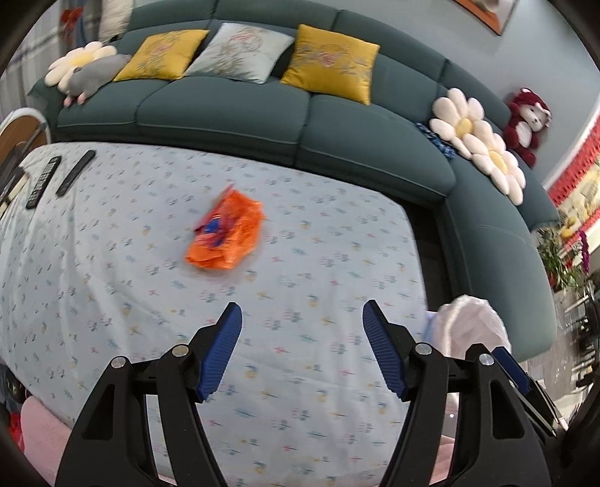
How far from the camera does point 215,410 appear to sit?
21.3cm

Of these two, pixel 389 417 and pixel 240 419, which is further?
pixel 389 417

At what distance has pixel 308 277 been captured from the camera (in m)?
0.349

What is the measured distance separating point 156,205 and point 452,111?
1.476 m

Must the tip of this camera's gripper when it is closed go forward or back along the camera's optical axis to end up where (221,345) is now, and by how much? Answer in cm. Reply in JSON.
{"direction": "back", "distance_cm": 4.3}

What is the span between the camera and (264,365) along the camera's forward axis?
262 millimetres

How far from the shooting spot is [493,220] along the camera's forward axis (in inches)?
27.57

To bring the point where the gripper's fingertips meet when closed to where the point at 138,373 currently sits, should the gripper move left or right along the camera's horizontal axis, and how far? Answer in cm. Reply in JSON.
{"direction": "left", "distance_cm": 6.3}

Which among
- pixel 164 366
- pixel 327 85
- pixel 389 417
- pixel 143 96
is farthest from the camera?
pixel 327 85

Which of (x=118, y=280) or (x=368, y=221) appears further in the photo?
(x=368, y=221)

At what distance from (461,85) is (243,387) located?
1.767 m

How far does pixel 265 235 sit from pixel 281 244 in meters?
0.030

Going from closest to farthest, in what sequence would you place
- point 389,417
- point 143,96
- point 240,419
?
point 240,419 → point 389,417 → point 143,96

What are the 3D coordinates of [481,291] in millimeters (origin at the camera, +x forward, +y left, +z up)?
(576, -590, -158)

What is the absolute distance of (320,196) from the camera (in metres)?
0.454

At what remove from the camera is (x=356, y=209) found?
1.504 ft

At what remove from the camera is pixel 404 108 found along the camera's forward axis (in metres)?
1.047

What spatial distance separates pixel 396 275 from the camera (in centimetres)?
39.0

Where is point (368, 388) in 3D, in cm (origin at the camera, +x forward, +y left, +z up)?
(27.0, -9.4, -20.5)

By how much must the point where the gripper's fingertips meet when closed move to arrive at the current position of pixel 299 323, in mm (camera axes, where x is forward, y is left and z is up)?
(175, 3, -75)

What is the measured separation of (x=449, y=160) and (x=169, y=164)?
3.809 feet

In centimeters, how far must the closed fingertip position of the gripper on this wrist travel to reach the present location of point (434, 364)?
8.2

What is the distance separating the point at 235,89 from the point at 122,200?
2.291 feet

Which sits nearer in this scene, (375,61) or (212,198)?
(212,198)

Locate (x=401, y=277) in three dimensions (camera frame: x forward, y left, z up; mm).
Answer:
(390, -182, -62)

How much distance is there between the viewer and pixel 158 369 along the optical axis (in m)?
0.062

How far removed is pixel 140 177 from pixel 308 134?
0.583 m
